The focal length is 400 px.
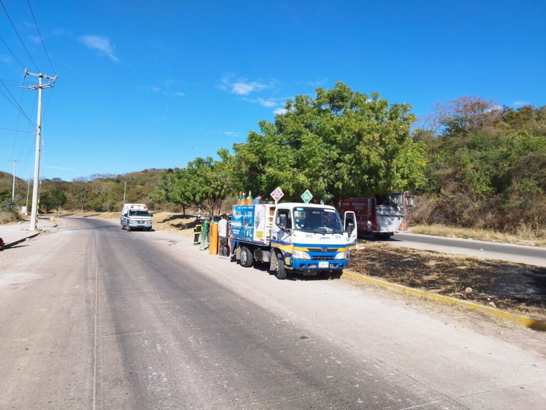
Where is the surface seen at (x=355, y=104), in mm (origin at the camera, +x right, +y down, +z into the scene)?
(4399, -5376, 21429)

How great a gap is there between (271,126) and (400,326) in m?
17.9

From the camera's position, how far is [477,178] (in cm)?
3108

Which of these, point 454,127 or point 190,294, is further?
point 454,127

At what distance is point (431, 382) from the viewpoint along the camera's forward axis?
4.53 meters

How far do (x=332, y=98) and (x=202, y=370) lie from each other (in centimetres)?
1920

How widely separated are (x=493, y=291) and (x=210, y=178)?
85.9 feet

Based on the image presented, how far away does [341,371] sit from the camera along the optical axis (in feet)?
15.6

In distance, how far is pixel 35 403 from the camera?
152 inches

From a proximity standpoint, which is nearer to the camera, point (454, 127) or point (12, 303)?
point (12, 303)

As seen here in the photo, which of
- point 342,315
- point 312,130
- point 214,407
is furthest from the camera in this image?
point 312,130

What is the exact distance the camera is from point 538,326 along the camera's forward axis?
676 centimetres

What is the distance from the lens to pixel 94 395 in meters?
4.05

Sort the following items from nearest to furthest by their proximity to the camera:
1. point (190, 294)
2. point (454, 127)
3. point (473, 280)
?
point (190, 294), point (473, 280), point (454, 127)

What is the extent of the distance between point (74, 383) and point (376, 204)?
66.0ft

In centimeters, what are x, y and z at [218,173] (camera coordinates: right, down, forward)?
(-448, -261, 3318)

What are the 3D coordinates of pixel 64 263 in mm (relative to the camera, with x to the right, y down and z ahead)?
(-6963, 1959, 13352)

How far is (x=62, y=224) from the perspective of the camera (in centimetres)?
4378

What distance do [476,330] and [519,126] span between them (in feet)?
142

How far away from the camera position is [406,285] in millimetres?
10076

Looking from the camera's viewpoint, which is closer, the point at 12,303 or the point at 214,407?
the point at 214,407

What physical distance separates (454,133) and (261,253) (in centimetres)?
3758

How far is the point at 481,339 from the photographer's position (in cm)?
626
